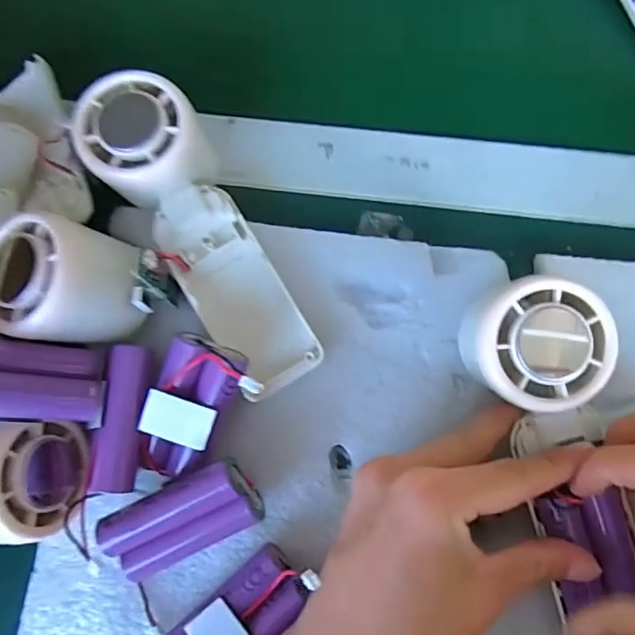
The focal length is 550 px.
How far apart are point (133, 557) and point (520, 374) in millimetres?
189

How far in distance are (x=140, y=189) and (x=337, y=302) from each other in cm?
11.0

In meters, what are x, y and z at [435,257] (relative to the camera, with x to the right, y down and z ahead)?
(0.062, -0.032, 0.284)

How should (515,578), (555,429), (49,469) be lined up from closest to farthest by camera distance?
(515,578)
(555,429)
(49,469)

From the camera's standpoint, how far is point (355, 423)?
0.28m

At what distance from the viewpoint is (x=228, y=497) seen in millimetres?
242

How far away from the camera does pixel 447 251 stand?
11.19 inches

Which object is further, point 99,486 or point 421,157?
point 421,157

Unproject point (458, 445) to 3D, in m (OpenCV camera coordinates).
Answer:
(0.062, 0.056, 0.238)

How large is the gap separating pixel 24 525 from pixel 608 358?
0.25 meters

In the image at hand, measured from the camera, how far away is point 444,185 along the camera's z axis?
0.981ft

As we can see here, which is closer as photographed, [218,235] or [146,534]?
[146,534]

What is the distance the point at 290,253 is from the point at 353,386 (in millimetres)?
76

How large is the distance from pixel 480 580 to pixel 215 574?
12.9 centimetres

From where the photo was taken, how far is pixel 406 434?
10.70 inches

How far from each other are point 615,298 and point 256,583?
22.1 centimetres

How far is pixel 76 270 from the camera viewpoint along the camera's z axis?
0.796 feet

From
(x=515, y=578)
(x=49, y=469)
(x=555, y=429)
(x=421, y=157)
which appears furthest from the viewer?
(x=421, y=157)

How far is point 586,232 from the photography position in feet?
0.94

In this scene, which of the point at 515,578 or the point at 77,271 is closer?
the point at 515,578

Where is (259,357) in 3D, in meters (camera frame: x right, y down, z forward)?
(-0.028, 0.019, 0.270)

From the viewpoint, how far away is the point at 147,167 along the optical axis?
0.27 meters

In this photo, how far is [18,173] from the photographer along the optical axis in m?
0.32
